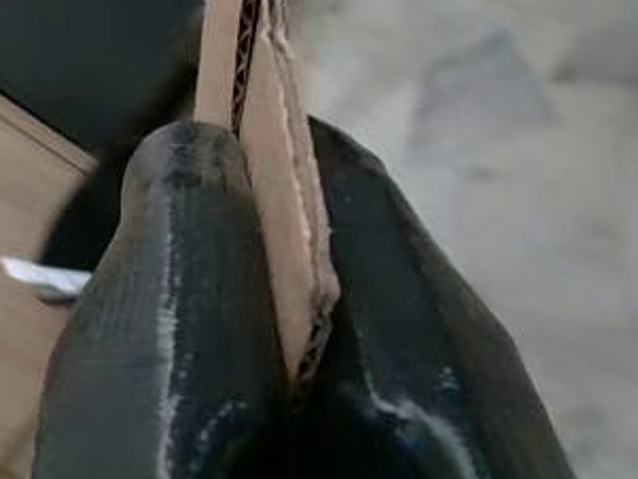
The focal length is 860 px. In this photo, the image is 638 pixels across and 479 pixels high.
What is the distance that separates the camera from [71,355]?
0.061 m

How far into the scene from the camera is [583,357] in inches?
36.95

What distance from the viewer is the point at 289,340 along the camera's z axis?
6.2cm

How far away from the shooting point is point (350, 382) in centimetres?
5.9

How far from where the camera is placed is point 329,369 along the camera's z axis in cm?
6.1

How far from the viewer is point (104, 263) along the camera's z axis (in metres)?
0.067

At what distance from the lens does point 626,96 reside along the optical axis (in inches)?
41.39
